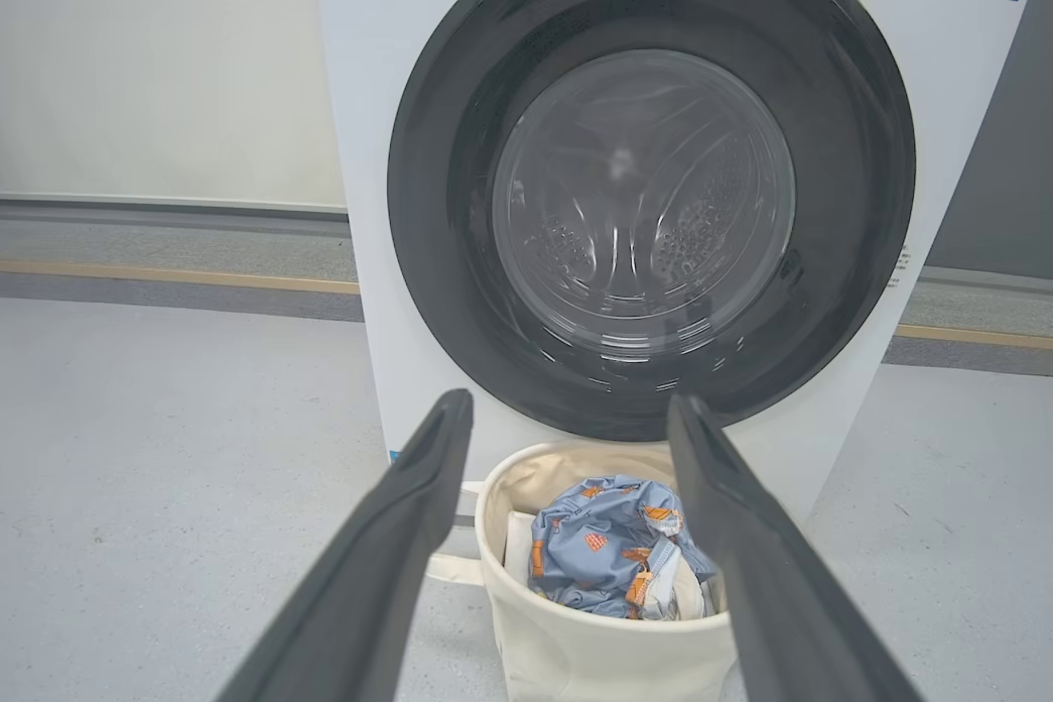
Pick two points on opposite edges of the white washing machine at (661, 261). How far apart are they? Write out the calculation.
Actual size ≈ 59.7 cm
Edges: (356, 261), (923, 261)
Size in the image = 923 - 356 = 567 px
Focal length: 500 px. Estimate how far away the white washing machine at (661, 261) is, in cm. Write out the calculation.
Distance = focal length * actual size / size in the image = 500 * 59.7 / 567 = 52.6 cm
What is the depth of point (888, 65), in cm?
38.7
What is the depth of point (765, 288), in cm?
52.6
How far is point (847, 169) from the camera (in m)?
0.44
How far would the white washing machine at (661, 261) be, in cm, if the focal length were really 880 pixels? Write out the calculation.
Distance = focal length * actual size / size in the image = 880 * 59.7 / 567 = 92.7 cm
